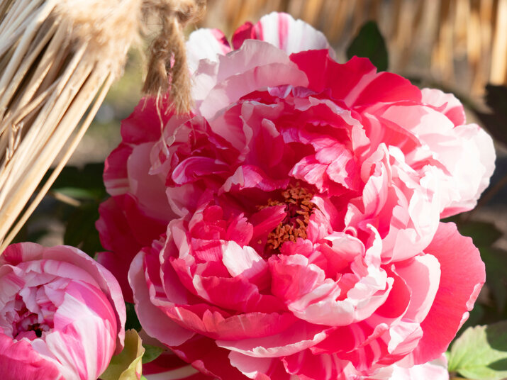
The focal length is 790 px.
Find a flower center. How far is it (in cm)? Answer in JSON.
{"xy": [291, 217], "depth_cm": 35.1}
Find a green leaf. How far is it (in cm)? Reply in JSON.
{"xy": [505, 351], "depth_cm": 38.1}
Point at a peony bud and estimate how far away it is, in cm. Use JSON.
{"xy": [45, 325], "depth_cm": 31.1}
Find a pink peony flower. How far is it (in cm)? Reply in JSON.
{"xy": [298, 235], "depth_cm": 34.2}
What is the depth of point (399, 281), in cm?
31.8
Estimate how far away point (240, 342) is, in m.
0.31
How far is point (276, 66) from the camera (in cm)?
33.7
